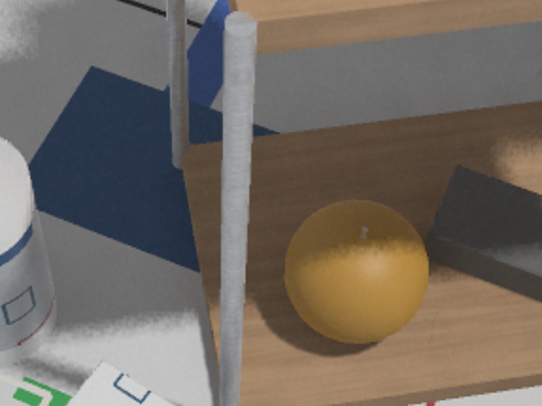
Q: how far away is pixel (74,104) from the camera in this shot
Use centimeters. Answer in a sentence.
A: Pixel (74,104) sits 68.9 cm from the camera.
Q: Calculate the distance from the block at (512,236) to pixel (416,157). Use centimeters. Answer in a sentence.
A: Pixel (416,157) lies at a distance from the block at (512,236) of about 7.6 cm.
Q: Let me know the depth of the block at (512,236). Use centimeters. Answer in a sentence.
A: The photo places the block at (512,236) at a depth of 61.1 cm.
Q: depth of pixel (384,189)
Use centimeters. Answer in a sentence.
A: Along the camera's viewing axis, pixel (384,189) is 65.0 cm out.
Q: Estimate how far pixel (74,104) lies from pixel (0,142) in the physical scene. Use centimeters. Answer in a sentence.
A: The real-world distance between pixel (0,142) and pixel (74,104) is approximately 17.5 cm.
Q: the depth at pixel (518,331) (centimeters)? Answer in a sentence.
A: The distance between the lens and pixel (518,331) is 61.0 cm.
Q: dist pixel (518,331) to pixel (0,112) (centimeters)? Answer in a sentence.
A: Pixel (518,331) and pixel (0,112) are 29.5 cm apart.
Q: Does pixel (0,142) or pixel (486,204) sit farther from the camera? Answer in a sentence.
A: Between pixel (0,142) and pixel (486,204), the greater distance from the camera belongs to pixel (486,204).
